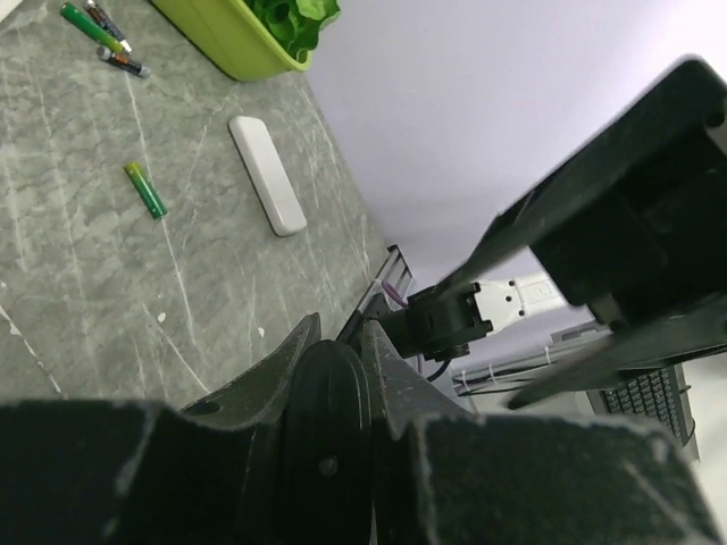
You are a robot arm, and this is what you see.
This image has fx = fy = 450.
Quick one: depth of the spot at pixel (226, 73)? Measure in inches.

19.5

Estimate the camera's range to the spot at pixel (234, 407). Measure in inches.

3.0

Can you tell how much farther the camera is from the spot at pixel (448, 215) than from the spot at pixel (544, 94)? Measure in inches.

4.1

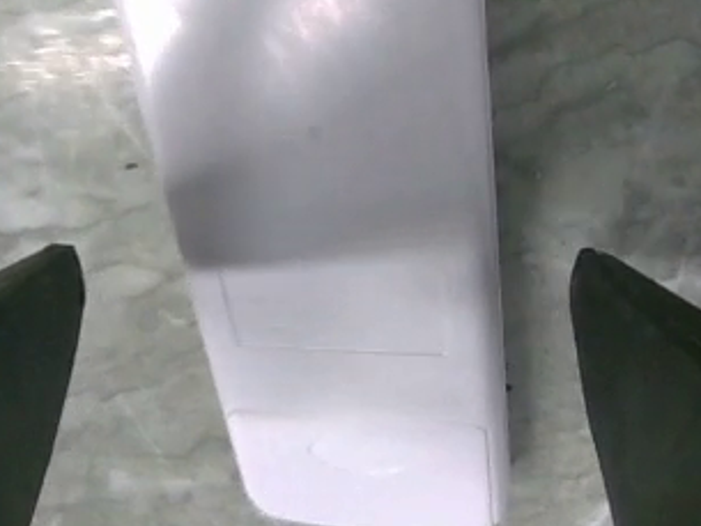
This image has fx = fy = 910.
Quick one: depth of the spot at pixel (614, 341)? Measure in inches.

4.9

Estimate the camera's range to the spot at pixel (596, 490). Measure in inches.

7.7

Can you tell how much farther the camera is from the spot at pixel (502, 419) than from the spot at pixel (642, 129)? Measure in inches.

0.9

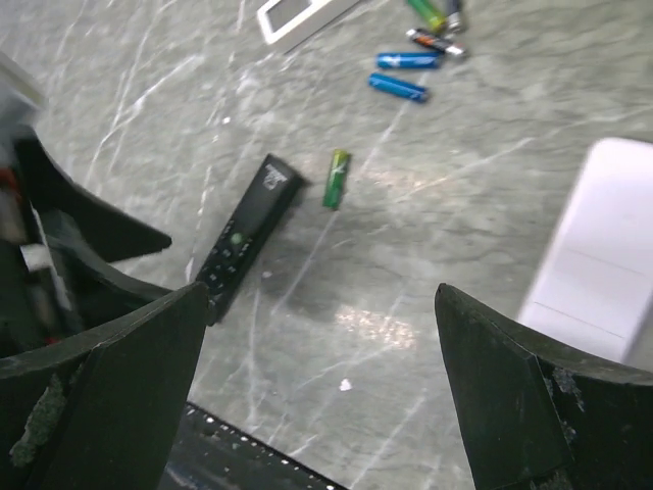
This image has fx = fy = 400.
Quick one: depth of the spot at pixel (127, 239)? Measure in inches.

11.5

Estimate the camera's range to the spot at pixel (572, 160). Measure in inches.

9.3

